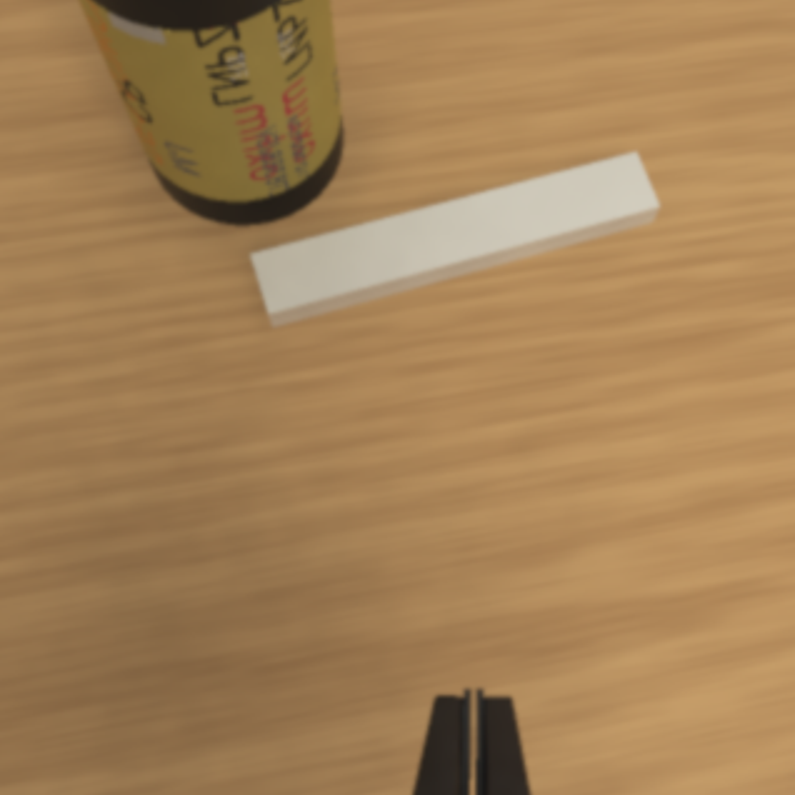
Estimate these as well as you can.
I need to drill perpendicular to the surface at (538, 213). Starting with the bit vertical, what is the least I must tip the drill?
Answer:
Approximately 0 degrees.
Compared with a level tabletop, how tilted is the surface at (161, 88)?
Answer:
Approximately 90 degrees.
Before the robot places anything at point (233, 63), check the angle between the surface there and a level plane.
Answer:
Approximately 90 degrees.
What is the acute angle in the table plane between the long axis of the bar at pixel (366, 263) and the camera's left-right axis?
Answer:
Approximately 17 degrees.
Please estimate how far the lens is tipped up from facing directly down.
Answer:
Approximately 20 degrees.
